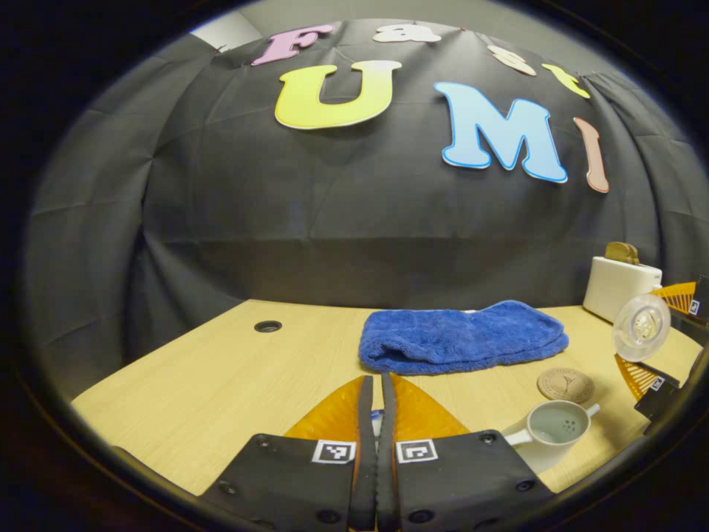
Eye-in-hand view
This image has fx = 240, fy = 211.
Q: Is the spot at (x=331, y=257) at a shallower depth than the spot at (x=407, y=318)? Format: JSON
A: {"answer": false}
Q: How far does the spot at (x=496, y=391) lie from the point of view of this shot? I need it in mm. Format: JSON
A: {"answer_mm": 225}
Q: checking depth order, the spot at (x=319, y=440) or the spot at (x=405, y=179) nearer the camera? Format: JSON
A: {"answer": "spot at (x=319, y=440)"}
